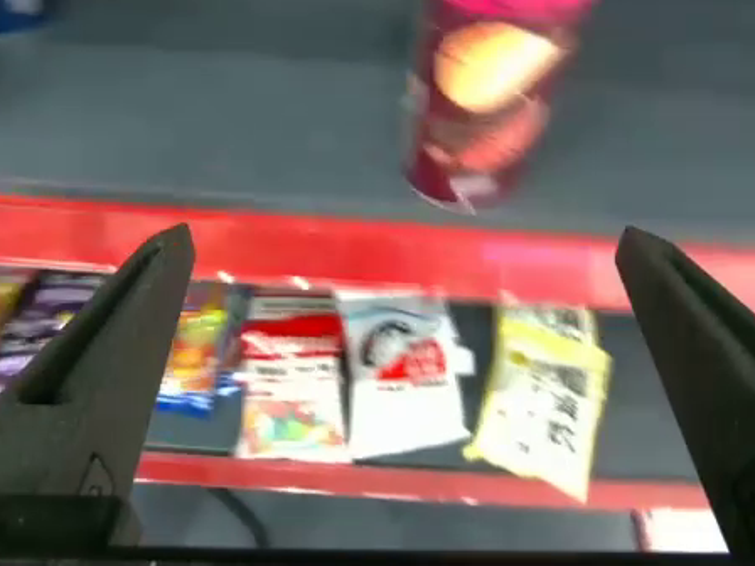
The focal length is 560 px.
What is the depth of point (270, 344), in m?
0.666
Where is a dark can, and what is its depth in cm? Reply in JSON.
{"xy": [506, 7], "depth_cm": 21.6}
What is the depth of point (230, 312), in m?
0.706
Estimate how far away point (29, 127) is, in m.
0.331
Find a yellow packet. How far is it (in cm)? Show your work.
Location: (548, 383)
Edge pixels: (487, 381), (603, 410)
Size in pixels = sqrt((603 - 487)**2 + (410 - 381)**2) = 120 px
Real size ~ 13.8 cm
Distance from the camera = focal length * real size / size in pixels = 560 * 13.8 / 120 = 64.4 cm
